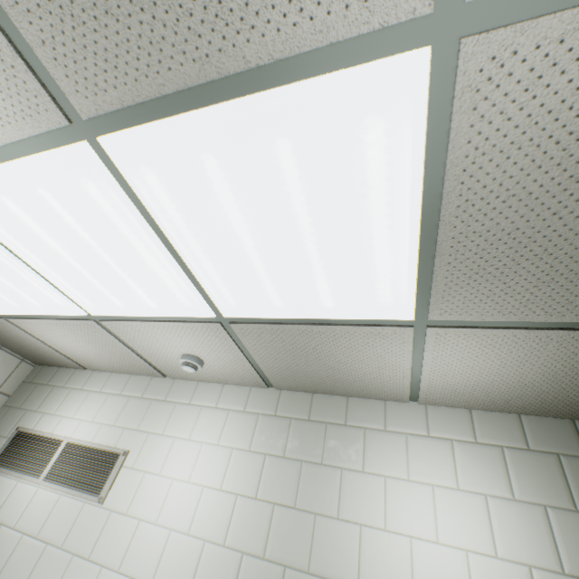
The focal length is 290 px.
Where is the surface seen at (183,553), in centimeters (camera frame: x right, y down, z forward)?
(-62, 154, 169)

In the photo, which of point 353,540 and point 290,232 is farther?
point 353,540

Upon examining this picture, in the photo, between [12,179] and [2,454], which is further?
[2,454]

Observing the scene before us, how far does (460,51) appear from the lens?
1.92 feet

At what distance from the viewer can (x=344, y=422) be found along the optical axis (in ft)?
6.33

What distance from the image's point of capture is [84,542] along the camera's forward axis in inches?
73.6

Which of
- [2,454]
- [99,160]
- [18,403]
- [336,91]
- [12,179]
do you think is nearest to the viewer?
[336,91]

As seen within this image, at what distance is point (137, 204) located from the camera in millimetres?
1100

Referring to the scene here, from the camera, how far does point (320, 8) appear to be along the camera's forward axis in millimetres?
580

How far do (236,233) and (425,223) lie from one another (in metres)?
0.65

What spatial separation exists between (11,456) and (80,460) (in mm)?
754

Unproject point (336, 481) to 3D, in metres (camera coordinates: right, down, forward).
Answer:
(0.28, 1.14, 1.72)

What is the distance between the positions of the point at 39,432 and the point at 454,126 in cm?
357

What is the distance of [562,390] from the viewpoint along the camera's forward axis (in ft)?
4.66

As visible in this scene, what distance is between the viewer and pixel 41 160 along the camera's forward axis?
102cm

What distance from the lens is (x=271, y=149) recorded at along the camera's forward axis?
0.82m

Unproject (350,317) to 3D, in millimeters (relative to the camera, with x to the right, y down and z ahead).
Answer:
(281, 127, 1331)

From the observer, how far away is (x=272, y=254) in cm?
113

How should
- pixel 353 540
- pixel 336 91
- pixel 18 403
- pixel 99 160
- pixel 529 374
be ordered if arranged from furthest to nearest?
pixel 18 403
pixel 353 540
pixel 529 374
pixel 99 160
pixel 336 91

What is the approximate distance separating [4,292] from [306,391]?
7.07 feet

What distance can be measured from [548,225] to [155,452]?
2.58 meters

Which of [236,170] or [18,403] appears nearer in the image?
[236,170]

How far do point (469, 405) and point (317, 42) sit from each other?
1967 mm
